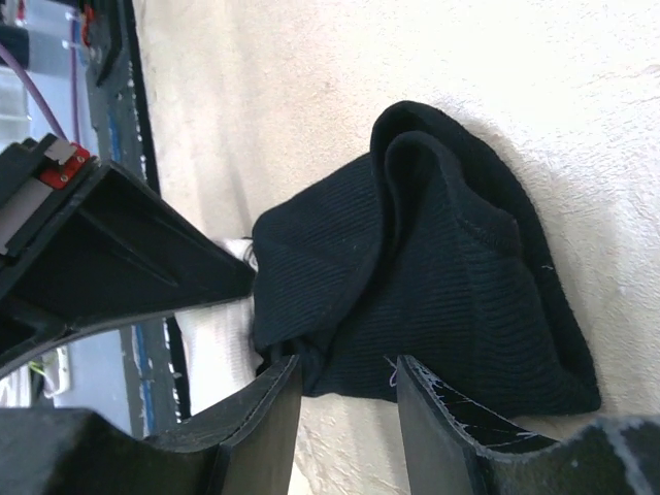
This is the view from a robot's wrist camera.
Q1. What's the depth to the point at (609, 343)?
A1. 10.3 centimetres

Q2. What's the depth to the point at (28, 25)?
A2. 84.4 centimetres

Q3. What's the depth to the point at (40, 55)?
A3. 75.2 centimetres

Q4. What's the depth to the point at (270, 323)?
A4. 18.4 centimetres

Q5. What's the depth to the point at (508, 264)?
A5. 10.5 centimetres

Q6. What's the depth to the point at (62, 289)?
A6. 16.7 centimetres

